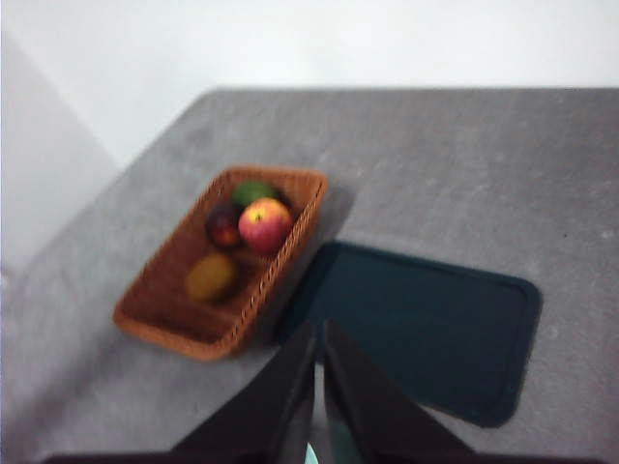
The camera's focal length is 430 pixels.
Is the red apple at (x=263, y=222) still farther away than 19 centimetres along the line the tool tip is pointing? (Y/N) Y
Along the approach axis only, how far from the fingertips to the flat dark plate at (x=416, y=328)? 29.7 centimetres
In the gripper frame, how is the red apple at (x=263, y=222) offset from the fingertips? left 6.8 centimetres, down 11.8 centimetres, forward 41.2 centimetres
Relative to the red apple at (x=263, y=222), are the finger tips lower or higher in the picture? lower
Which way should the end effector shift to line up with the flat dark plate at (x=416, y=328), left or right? right
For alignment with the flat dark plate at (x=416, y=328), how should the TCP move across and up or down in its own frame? right 10.7 centimetres, down 19.7 centimetres
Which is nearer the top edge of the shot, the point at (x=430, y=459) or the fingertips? the fingertips
